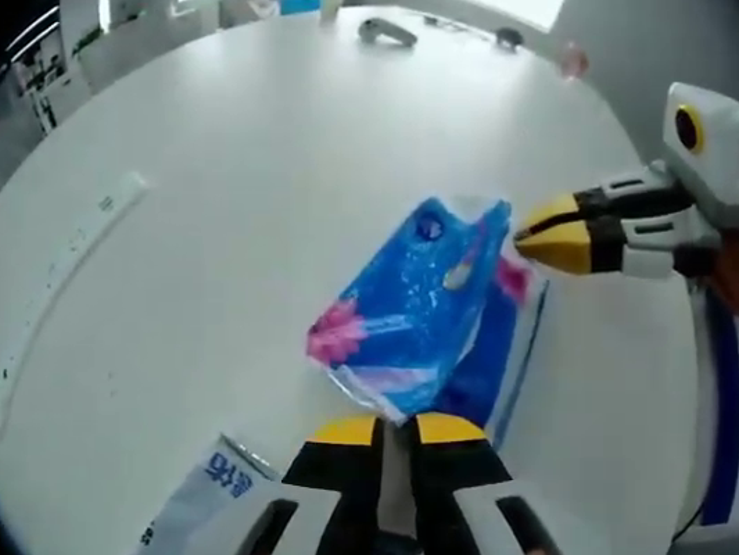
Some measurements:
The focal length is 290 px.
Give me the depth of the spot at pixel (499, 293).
16.7 cm from the camera.

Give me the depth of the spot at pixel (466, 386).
13.5 cm from the camera.

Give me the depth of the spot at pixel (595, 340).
16.7 cm from the camera.

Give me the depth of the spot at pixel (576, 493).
11.0 cm from the camera.

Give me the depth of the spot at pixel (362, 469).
6.8 cm from the camera.

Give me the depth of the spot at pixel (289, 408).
12.9 cm from the camera.

